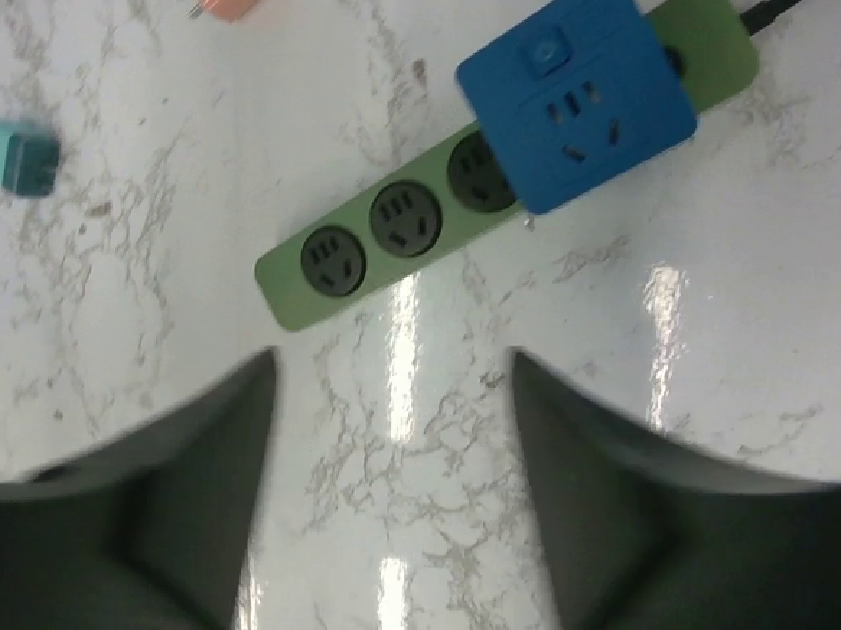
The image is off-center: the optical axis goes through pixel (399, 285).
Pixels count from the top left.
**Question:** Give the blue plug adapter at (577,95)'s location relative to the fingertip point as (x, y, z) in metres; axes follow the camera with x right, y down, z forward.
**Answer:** (0.058, -0.081, 0.030)

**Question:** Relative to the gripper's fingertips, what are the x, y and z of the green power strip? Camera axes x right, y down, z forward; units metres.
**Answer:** (0.118, -0.118, 0.067)

